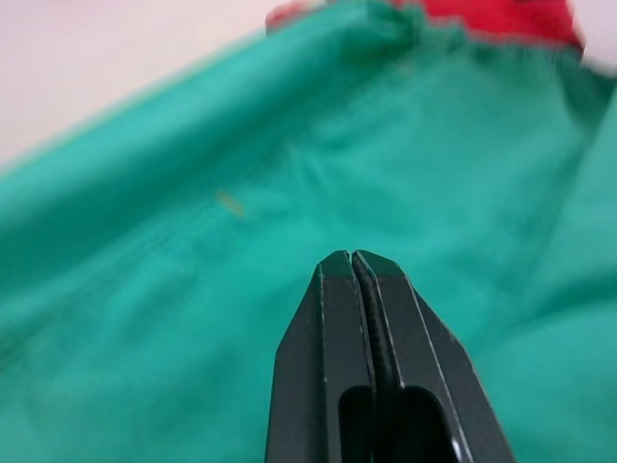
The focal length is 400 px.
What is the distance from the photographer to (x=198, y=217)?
0.128 m

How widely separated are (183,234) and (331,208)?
0.049m

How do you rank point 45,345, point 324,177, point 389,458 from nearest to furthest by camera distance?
point 389,458 < point 45,345 < point 324,177

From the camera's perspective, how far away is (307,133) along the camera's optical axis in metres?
0.155

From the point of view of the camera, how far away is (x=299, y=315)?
0.223 ft

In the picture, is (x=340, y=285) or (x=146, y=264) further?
(x=146, y=264)

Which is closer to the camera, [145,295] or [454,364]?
[454,364]

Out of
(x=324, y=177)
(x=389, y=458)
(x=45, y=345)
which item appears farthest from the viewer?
(x=324, y=177)

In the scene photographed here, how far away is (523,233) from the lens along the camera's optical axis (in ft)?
0.403

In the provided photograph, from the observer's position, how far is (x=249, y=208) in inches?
5.18

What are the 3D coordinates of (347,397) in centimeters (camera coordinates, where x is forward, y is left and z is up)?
(5.5, -0.5, -2.3)

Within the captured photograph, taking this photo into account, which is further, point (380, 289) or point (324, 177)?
point (324, 177)

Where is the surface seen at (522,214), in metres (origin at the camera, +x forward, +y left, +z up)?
(0.129, -0.070, 0.006)

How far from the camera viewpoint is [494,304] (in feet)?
0.357

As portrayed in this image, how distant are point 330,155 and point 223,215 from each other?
0.048 metres

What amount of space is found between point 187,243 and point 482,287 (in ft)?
0.289

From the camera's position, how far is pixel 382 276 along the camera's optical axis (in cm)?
7.4

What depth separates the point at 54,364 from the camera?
0.100m

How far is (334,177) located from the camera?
0.471 feet

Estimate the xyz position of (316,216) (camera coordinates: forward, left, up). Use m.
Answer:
(0.131, -0.002, 0.005)

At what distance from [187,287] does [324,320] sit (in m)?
0.059
